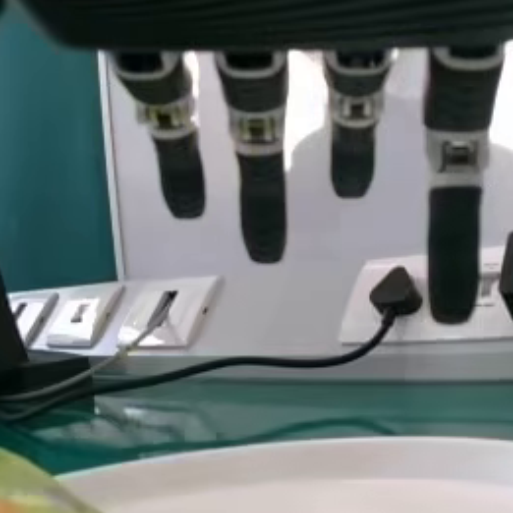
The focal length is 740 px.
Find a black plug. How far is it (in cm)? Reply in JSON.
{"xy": [398, 297], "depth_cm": 57.8}
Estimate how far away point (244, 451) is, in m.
0.31
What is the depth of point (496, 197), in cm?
60.3
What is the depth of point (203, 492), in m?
0.30
